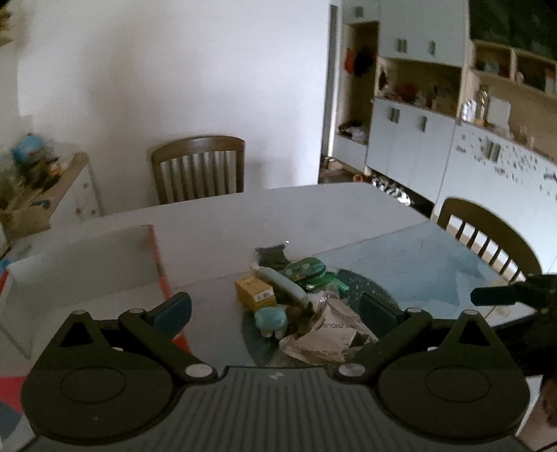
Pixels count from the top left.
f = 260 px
The camera's distance to the yellow box @ (254,292) comes out to 322 mm.
Compared with the spot at (214,283), the pale tabletop @ (313,216) is farther from the lens by 191 mm.
Seen from the camera, the blue plush toy @ (272,320) lies at a depth of 301 mm.
